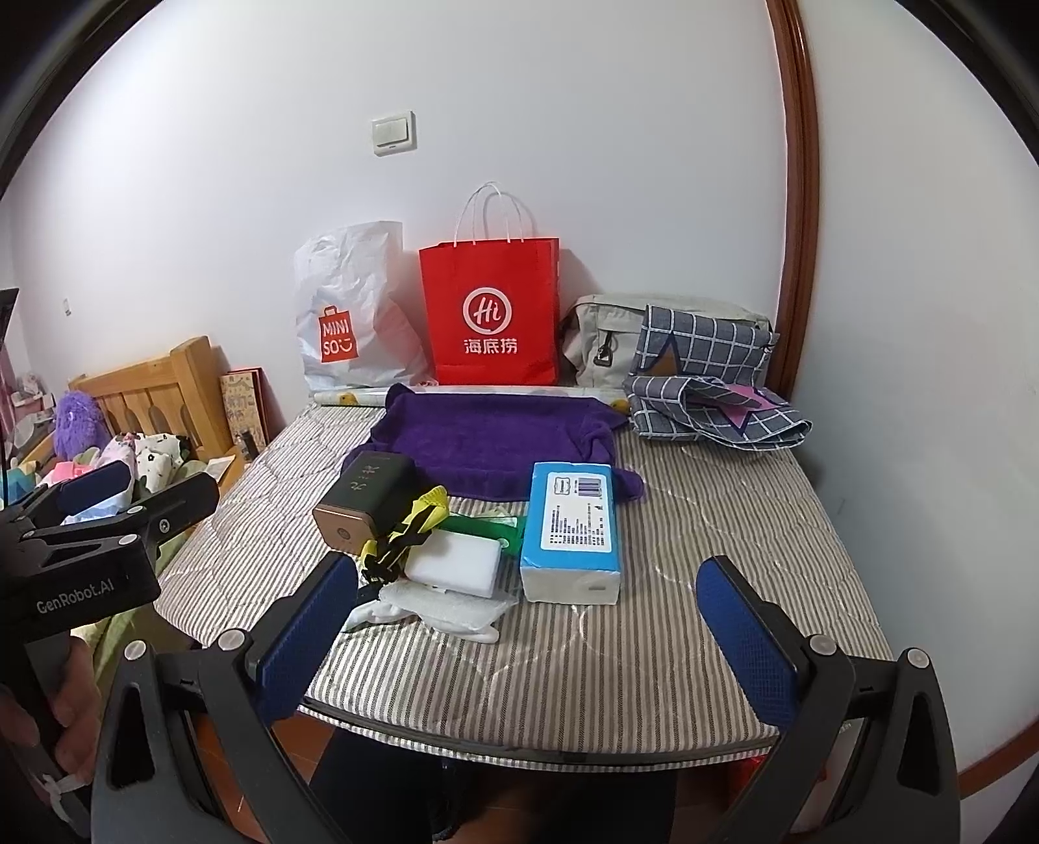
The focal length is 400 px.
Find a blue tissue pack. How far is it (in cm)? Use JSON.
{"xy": [571, 549], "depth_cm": 34.7}
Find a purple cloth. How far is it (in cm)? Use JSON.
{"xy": [478, 443], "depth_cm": 59.4}
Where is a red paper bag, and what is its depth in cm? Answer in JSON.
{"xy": [492, 294], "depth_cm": 64.4}
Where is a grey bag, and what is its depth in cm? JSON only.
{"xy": [604, 323], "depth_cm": 66.0}
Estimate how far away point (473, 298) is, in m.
0.650
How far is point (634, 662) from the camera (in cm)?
30.7
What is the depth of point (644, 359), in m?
0.629
